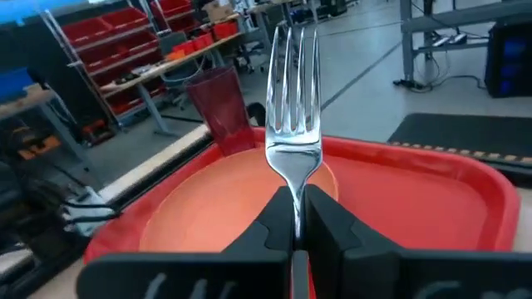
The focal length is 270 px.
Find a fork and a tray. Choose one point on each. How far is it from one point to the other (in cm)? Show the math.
Fork: pixel (294, 154), depth ≈ 10.7 cm
Tray: pixel (436, 200), depth ≈ 28.3 cm
Gap in the image plane ≈ 17.6 cm
Depth gap = 28.3 − 10.7 = 17.6 cm
Total distance = √(gap in the image plane² + depth gap²) = √(17.6² + 17.6²) = 24.9 cm
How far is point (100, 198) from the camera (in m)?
0.481
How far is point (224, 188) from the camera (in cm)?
41.0
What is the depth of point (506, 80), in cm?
205.3
